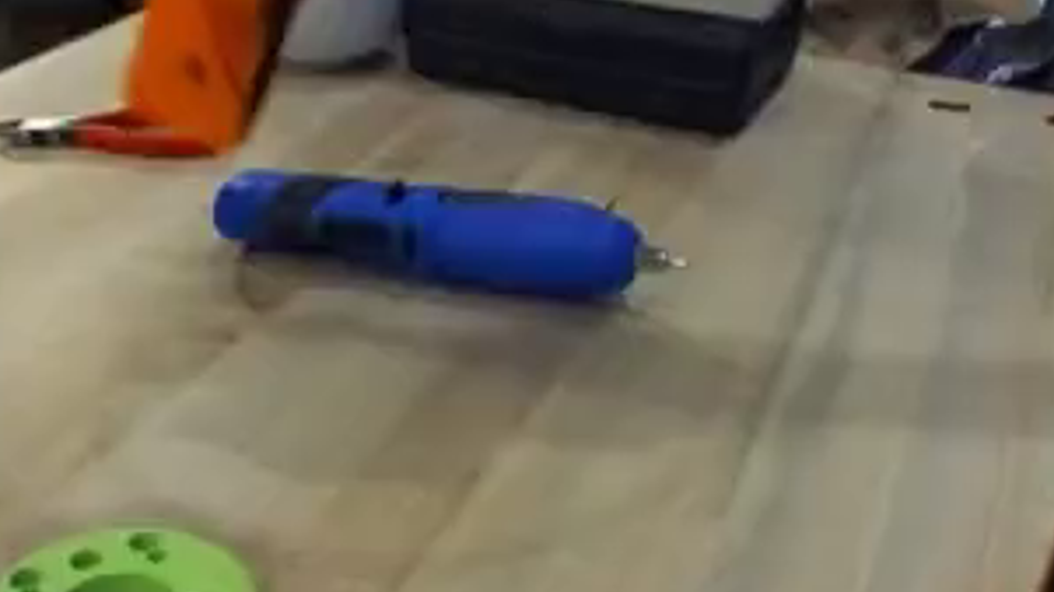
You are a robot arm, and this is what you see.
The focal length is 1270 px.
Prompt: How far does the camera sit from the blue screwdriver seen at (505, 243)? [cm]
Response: 58.3 centimetres

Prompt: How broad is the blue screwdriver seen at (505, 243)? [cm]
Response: 4.2 centimetres

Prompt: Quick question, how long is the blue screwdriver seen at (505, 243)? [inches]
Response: 9.0 inches

